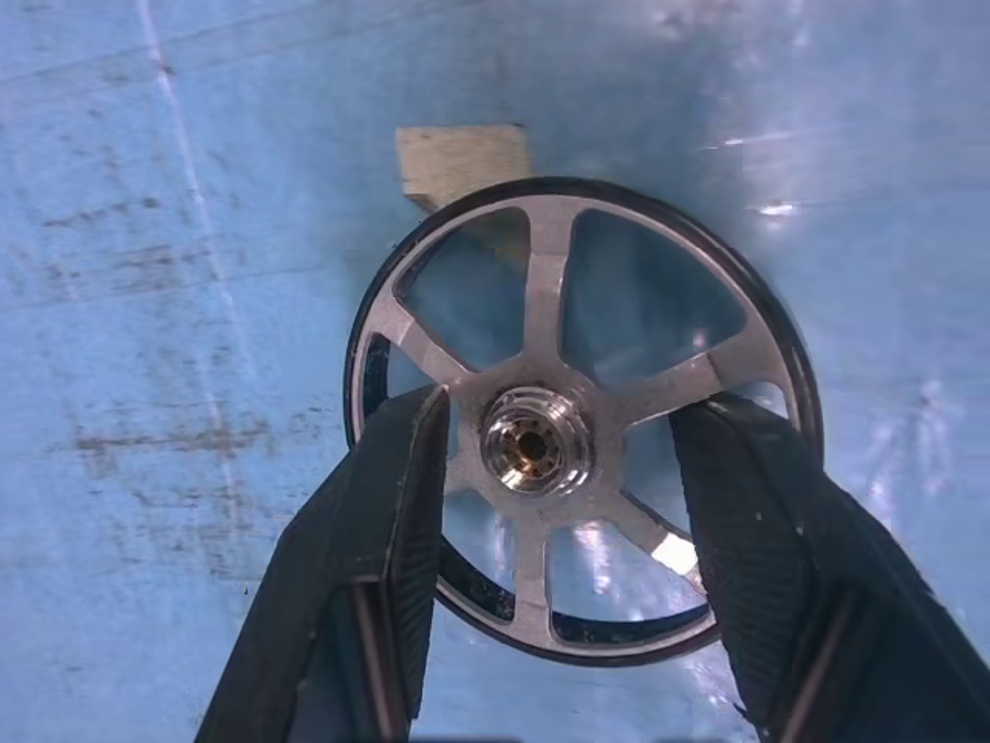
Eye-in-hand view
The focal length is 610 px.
Longest visible extent of the small tan block, in mm?
Answer:
25 millimetres
How wide is the small tan block where the fingers would close on it, in mm?
Answer:
12 millimetres
Estimate the camera's range to the small tan block. Give it in mm.
Answer:
113 millimetres
